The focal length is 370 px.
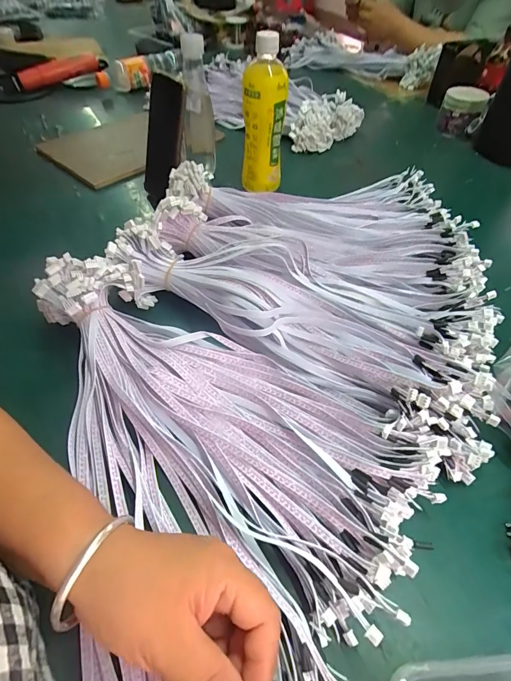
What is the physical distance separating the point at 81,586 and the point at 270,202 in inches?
19.13

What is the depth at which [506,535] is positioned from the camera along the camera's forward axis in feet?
0.962

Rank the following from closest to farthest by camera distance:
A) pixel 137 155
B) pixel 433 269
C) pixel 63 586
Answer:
pixel 63 586 < pixel 433 269 < pixel 137 155

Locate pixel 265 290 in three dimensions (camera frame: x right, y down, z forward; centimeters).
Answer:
(1.1, -5.4, 39.6)

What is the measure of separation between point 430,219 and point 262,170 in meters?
0.267

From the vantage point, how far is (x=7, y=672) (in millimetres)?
159

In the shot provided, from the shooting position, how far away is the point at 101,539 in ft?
0.659

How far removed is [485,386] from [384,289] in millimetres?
164

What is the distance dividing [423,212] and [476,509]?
40.1 cm

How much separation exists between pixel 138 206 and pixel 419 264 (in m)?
0.456

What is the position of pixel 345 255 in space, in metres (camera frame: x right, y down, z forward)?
(0.114, -0.108, 0.469)

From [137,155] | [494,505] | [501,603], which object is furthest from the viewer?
[137,155]

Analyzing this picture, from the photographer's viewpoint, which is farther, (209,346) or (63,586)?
(209,346)

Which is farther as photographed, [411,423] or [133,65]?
[133,65]

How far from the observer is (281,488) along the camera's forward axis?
0.291 metres

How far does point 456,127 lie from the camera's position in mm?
750

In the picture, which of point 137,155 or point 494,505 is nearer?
point 494,505

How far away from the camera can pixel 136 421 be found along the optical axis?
1.064 feet

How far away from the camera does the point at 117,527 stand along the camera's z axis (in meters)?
0.209

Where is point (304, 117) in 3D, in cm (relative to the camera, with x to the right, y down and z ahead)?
(9.0, -41.1, 68.0)

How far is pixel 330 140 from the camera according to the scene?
712 mm

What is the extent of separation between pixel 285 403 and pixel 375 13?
1091 mm

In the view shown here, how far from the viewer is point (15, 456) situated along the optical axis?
0.775 ft
